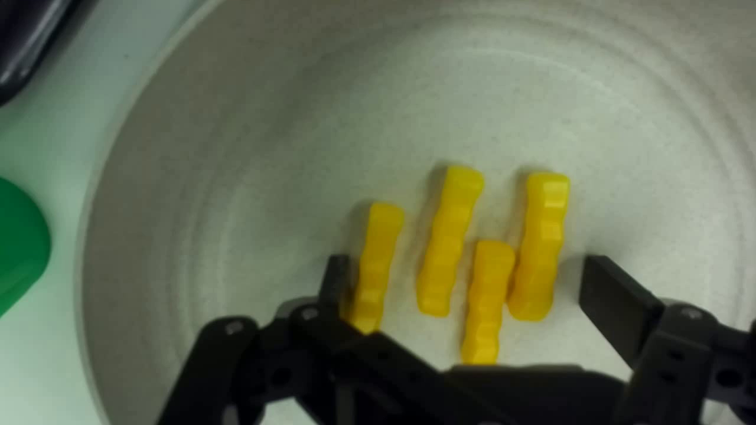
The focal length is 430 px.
From end to end, how long is the potato chips? Report lengths in cm. Round it. Tell me briefly.
Answer: 6 cm.
How far away from the viewer does the potato chips sit? Report lengths in cm. Round it. Answer in a sentence.
Answer: I'd say 15 cm.
Distance of the plate from the lens? Report lengths in cm. Round it. Tell me briefly.
Answer: 14 cm from the camera.
